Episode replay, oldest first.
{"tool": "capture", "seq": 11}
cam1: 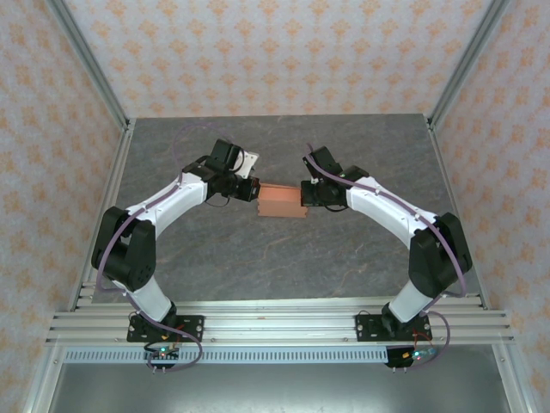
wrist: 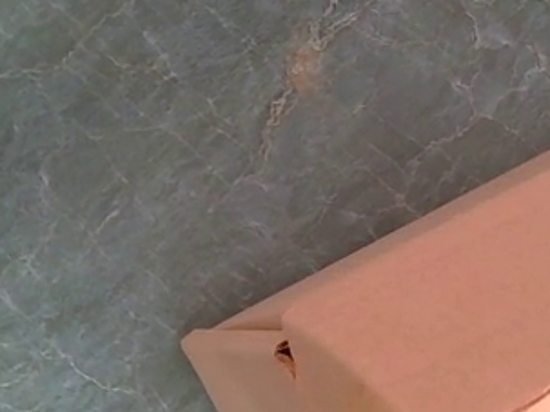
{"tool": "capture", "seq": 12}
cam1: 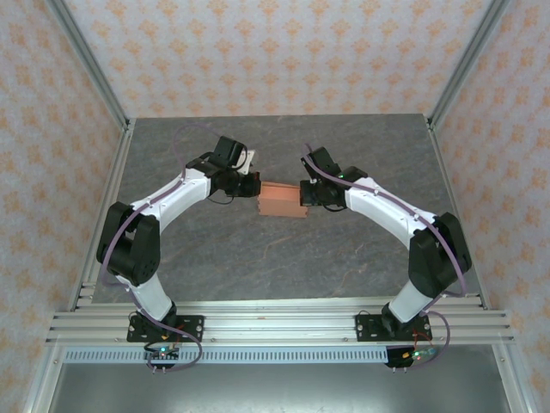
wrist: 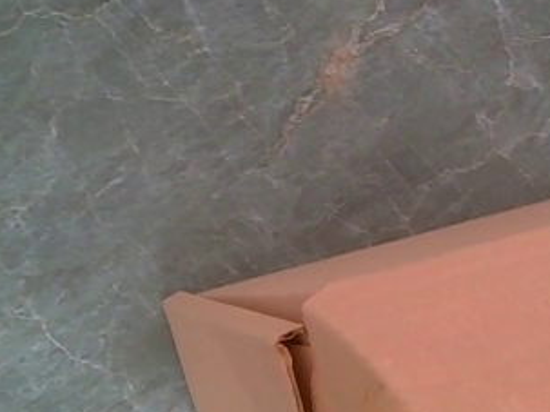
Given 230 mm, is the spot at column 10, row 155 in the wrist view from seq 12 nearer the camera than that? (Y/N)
Y
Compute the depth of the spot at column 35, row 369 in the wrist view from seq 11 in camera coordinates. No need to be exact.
192 mm from the camera.
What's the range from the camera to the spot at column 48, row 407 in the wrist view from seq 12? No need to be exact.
It's about 186 mm away.
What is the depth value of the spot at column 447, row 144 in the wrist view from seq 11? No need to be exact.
Close to 227 mm.
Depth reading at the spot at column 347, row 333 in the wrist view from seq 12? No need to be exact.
It's 103 mm away.
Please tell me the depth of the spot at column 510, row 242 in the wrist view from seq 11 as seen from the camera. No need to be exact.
Depth: 101 mm.
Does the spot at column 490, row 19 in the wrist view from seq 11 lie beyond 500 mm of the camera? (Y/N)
N
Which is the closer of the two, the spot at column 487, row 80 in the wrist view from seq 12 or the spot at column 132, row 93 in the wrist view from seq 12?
Closer: the spot at column 132, row 93 in the wrist view from seq 12
